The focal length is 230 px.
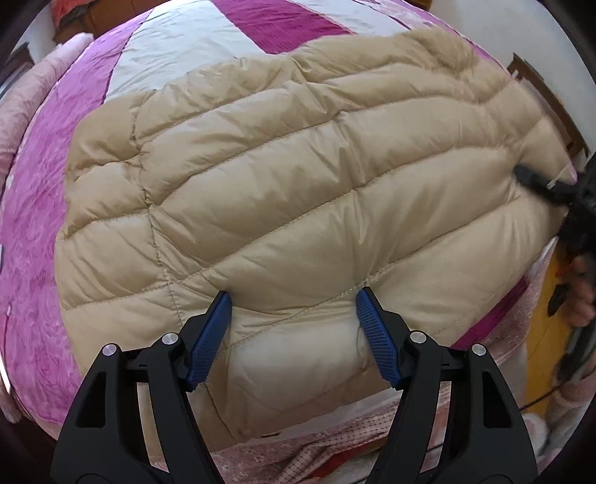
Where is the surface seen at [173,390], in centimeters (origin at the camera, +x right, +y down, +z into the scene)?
(-3.5, 4.4, 4.8)

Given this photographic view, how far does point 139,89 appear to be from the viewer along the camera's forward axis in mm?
239

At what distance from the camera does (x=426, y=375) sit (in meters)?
0.05

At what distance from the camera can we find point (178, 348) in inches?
2.67

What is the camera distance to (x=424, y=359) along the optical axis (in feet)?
0.20

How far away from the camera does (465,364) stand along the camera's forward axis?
0.186 feet

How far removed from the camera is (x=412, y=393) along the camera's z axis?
0.05m

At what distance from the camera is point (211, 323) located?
3.45 inches

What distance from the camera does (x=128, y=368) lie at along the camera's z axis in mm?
55

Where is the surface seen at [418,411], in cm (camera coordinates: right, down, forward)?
(3.3, 4.7, 4.0)

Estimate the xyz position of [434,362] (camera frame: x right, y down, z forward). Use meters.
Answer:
(0.047, 0.042, 0.058)

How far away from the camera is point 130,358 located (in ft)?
0.20

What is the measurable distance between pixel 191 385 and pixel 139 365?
23mm
